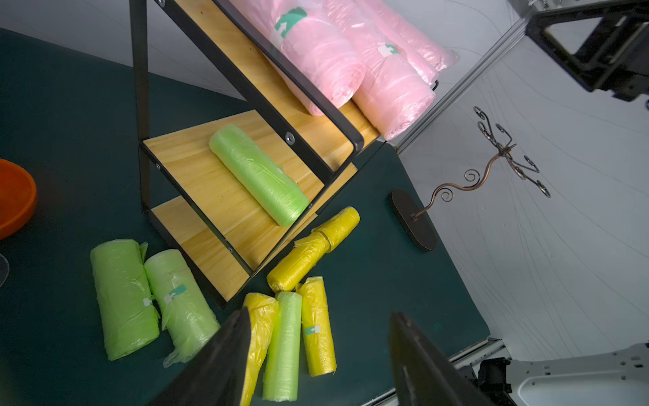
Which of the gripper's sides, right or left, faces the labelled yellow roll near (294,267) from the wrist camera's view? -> left
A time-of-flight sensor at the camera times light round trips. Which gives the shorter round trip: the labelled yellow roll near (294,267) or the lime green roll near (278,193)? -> the lime green roll
